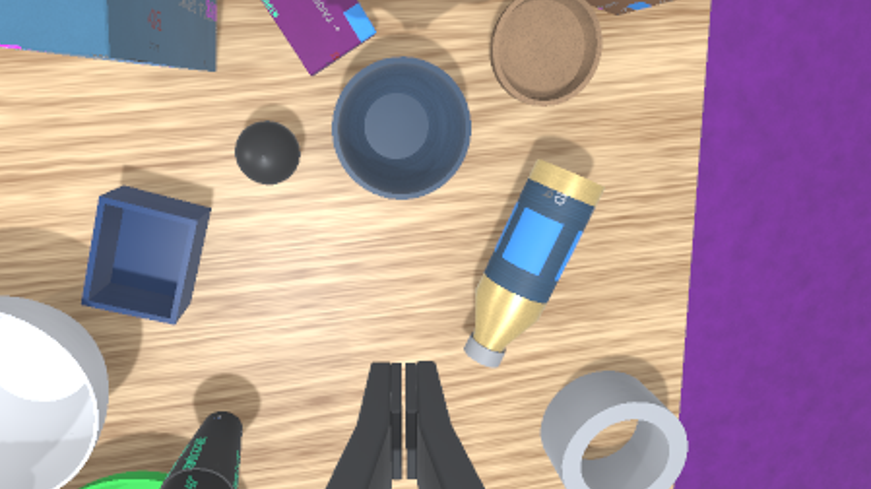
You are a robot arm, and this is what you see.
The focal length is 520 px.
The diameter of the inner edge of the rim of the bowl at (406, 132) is 8 cm.
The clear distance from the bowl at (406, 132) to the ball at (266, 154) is 3 cm.
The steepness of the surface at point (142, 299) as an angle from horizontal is 89 degrees.
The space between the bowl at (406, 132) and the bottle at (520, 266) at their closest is 6 cm.
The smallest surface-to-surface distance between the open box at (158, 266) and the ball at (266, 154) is 4 cm.
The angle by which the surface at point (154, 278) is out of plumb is 90 degrees.
